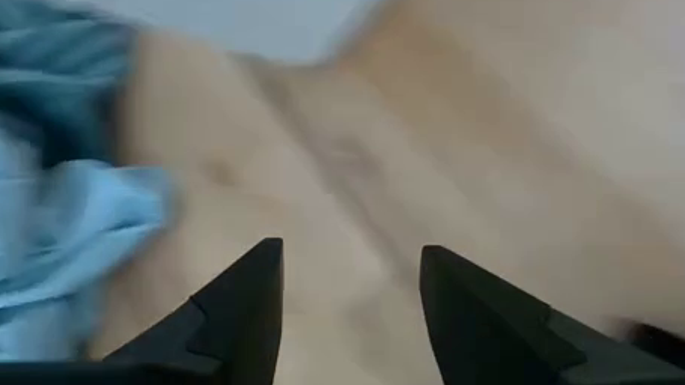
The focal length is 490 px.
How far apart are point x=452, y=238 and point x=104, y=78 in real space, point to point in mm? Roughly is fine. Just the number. 247
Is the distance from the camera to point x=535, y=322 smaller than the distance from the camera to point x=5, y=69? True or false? True.
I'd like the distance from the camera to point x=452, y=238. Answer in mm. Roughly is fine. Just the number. 209
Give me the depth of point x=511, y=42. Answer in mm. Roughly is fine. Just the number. 200
